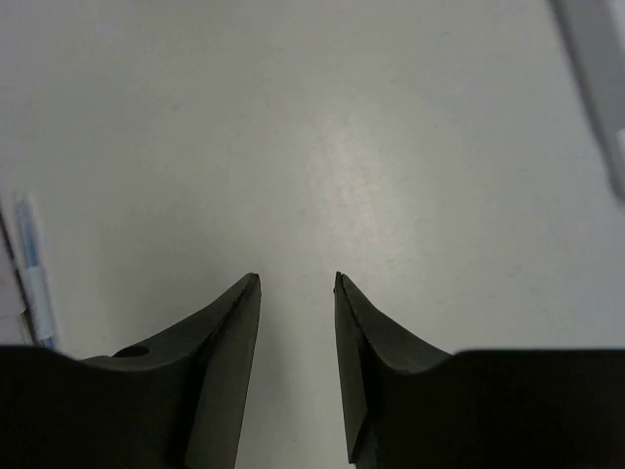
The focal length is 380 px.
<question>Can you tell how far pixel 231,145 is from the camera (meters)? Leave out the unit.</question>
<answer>0.274</answer>
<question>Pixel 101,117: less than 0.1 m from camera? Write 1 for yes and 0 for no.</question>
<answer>0</answer>
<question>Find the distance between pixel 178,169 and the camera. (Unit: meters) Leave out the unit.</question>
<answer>0.271</answer>
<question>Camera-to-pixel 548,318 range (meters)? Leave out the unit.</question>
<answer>0.286</answer>
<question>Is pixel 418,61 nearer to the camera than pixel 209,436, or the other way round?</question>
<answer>pixel 209,436</answer>
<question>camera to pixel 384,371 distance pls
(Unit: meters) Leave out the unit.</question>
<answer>0.060</answer>
